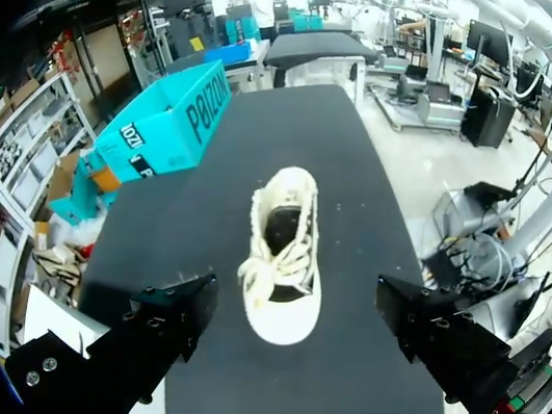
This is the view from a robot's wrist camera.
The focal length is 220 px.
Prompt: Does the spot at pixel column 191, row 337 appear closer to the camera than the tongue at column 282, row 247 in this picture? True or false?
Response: True

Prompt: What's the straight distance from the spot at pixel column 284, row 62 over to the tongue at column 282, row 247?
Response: 1256 millimeters

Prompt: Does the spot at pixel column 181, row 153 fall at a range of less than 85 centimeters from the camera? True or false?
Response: True

